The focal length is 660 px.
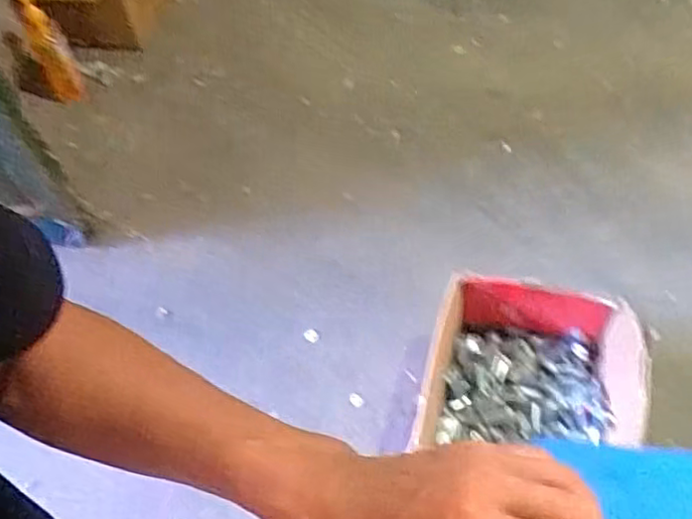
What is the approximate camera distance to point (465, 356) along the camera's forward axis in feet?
3.553

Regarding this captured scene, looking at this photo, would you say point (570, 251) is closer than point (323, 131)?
Yes

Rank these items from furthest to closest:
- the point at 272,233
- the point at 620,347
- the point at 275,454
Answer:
the point at 272,233 → the point at 620,347 → the point at 275,454

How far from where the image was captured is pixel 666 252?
4.069 feet

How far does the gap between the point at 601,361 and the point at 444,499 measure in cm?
86.3

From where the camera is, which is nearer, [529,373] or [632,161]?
[529,373]

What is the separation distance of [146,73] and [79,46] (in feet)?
0.635

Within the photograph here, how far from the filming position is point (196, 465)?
1.181 ft

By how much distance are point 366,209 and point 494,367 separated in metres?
0.527

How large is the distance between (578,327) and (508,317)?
0.111 m

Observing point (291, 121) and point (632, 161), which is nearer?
point (632, 161)

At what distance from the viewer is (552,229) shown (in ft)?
4.251

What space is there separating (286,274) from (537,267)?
0.503 m

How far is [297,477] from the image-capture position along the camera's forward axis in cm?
34.0

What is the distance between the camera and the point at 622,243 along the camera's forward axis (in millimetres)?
1263

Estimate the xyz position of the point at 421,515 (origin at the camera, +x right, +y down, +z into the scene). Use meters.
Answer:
(0.033, 0.113, 0.287)

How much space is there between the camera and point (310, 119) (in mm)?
1546

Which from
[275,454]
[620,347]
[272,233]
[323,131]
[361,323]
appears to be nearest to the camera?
[275,454]

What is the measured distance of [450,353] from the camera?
1096 mm

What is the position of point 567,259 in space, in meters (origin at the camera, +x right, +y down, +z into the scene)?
(0.436, 0.000, 1.273)

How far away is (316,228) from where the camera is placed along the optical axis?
54.36 inches

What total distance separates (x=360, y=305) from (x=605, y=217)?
522 millimetres

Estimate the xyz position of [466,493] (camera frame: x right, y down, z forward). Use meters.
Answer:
(0.053, 0.103, 0.286)
